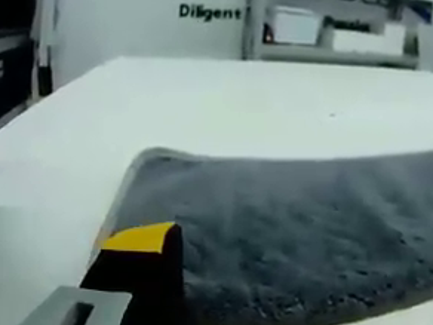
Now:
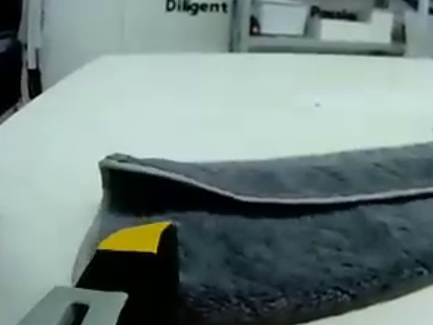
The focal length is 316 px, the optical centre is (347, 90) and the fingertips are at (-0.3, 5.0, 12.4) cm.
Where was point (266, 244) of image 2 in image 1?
[282, 250]
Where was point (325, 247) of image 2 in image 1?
[340, 255]
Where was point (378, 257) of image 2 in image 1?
[393, 266]
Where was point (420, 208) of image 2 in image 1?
out of view
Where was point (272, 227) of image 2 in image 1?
[288, 234]
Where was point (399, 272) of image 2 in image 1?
[414, 281]
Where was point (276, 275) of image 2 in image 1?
[292, 281]
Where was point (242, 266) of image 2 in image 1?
[259, 271]
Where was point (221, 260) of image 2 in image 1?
[238, 264]
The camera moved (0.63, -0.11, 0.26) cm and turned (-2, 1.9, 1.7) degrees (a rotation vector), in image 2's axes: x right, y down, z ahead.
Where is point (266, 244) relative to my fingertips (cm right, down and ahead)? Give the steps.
In image 1: (282, 250)
Lens distortion: too large to triangulate
Estimated depth: about 15.7 cm
Right of the camera: about -4.6 cm
Down from the camera: about 8.5 cm
Offset = (right, down, depth) - fingertips = (-4.6, 8.5, 15.7) - (-0.3, 5.0, 12.4) = (-4.3, 3.5, 3.3) cm
Would closing now pinch that exact spot? no
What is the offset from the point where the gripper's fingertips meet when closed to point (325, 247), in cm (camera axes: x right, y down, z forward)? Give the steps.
In image 1: (340, 255)
Lens distortion: too large to triangulate
Estimated depth: about 16.4 cm
Right of the camera: about -1.3 cm
Down from the camera: about 8.9 cm
Offset = (right, down, depth) - fingertips = (-1.3, 8.9, 16.4) - (-0.3, 5.0, 12.4) = (-1.0, 3.9, 4.0) cm
Would closing now pinch that exact spot? no
